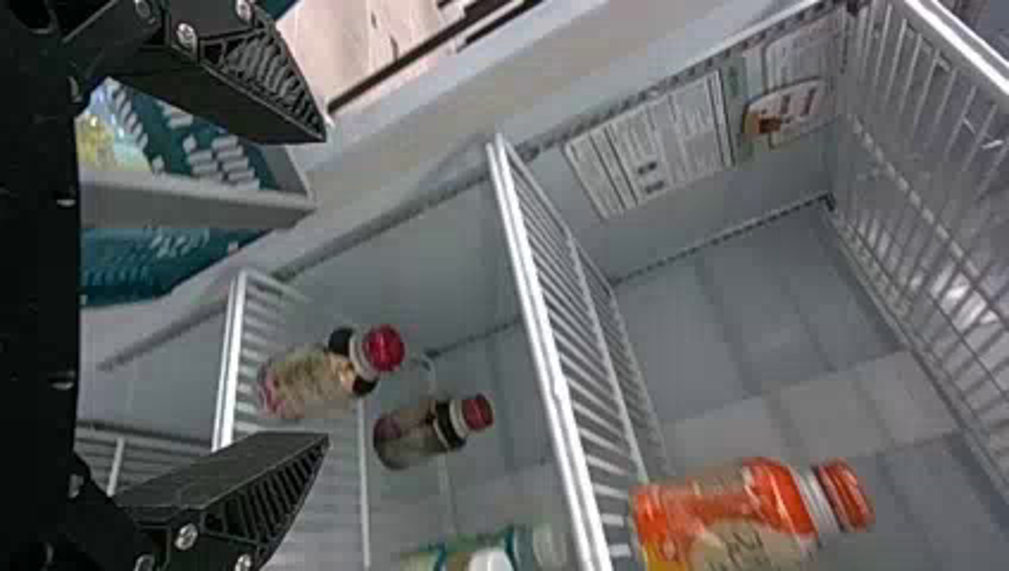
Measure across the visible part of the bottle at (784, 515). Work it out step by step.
Real size ≈ 13.1 cm
Opposite edges: (631, 515), (872, 515)
Size in pixels = 872 - 631 = 241 px
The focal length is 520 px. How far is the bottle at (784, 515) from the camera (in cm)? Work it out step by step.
Depth = focal length · real size / size in pixels = 520 · 13.1 / 241 = 28.3 cm
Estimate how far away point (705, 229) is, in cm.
61.5
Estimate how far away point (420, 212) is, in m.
0.495
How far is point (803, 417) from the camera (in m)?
0.542
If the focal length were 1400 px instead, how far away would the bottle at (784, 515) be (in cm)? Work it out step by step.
Depth = focal length · real size / size in pixels = 1400 · 13.1 / 241 = 76.1 cm
